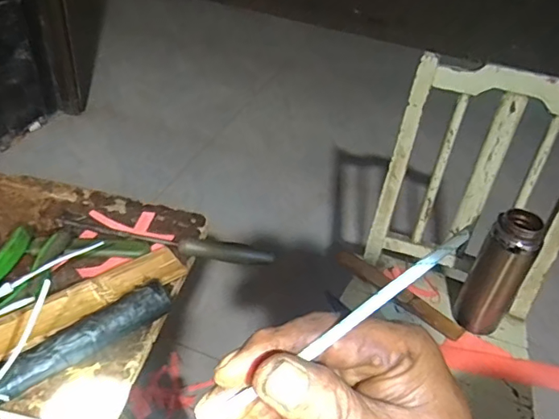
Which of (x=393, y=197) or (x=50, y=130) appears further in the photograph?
(x=50, y=130)

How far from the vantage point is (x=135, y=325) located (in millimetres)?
464

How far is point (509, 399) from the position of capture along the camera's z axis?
729 mm

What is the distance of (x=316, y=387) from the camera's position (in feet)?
0.651

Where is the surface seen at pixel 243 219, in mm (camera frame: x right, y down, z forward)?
(-110, 31, 1558)

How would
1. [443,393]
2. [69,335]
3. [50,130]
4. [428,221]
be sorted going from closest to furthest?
[443,393] → [69,335] → [428,221] → [50,130]

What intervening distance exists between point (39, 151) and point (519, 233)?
59.25 inches

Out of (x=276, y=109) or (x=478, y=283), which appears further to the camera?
(x=276, y=109)

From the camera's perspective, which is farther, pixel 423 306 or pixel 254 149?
pixel 254 149

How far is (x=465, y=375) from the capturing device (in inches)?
29.22

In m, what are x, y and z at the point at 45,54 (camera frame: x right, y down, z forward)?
(-0.791, -0.524, 1.719)

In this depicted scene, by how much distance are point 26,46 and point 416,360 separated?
1.777 metres

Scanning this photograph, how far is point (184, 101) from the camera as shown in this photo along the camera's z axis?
2.048 m

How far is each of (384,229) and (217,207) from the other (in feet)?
2.561

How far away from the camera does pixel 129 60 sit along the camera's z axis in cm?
211.5

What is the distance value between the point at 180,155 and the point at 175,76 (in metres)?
0.571

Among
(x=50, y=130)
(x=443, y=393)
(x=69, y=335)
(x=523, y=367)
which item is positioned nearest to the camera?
(x=443, y=393)

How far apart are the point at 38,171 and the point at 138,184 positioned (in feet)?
1.078

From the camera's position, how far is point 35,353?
1.382 feet

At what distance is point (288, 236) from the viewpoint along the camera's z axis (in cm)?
152.2

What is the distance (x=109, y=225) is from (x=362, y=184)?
125.5cm

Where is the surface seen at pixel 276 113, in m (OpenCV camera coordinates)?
(-0.011, -0.381, 2.014)

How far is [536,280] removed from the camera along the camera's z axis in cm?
82.0
